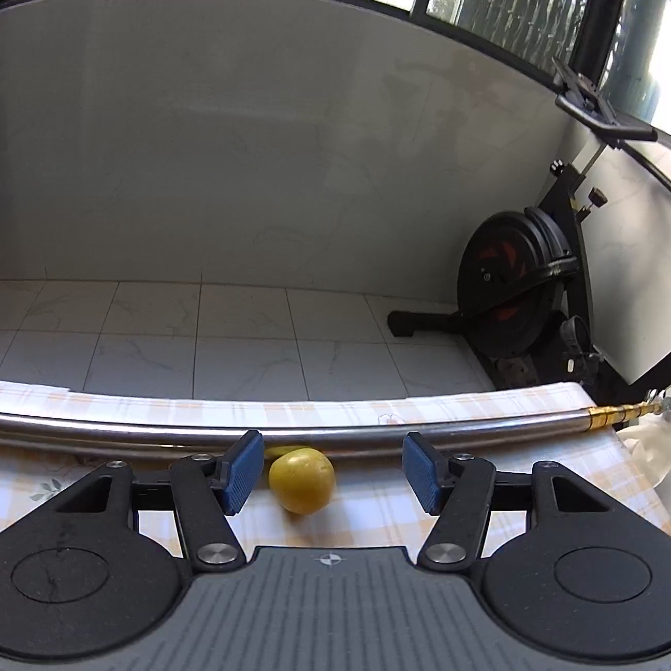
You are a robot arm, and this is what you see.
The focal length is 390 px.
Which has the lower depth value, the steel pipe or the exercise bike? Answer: The steel pipe
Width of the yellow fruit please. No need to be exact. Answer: 47 millimeters
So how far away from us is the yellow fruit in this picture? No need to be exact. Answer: 248 millimeters
